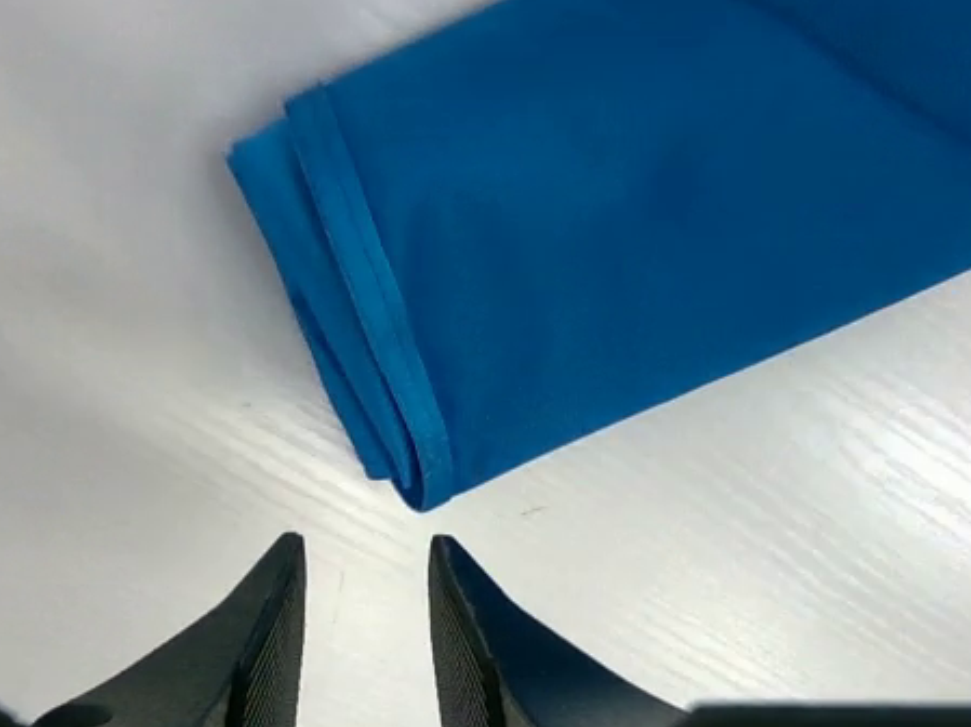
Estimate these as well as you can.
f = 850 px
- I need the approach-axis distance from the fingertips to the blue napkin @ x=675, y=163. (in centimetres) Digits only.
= 7.6
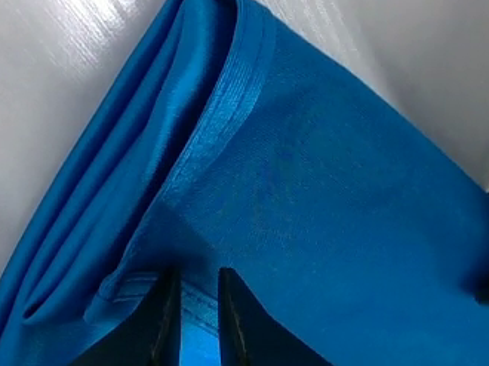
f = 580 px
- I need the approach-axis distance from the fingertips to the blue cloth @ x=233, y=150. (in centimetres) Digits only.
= 1.6
